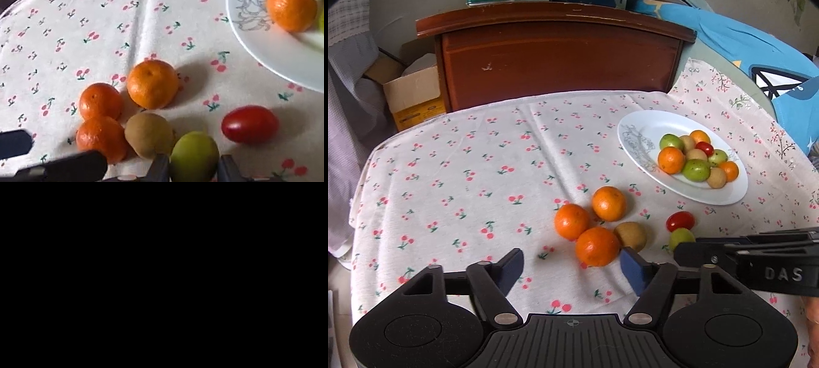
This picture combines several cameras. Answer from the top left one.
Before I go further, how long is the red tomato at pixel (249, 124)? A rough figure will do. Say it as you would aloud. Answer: three centimetres
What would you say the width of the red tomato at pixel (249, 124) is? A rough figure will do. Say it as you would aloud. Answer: two centimetres
